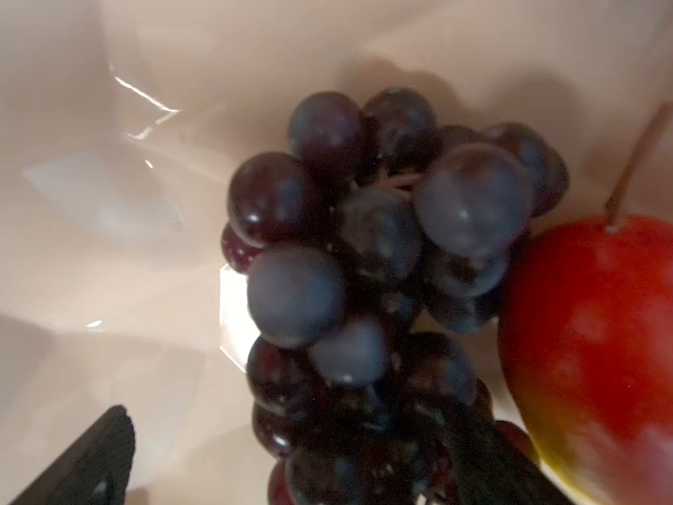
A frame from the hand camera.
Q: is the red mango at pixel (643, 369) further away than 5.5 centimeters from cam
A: Yes
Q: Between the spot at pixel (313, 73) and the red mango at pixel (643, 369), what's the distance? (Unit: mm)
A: 91 millimeters
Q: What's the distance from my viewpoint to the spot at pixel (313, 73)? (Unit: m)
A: 0.082 meters
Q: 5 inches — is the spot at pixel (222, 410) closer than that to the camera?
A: No
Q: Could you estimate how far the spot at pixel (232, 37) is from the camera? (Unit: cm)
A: 7.8 centimeters
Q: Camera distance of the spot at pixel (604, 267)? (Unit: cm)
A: 8.6 centimeters
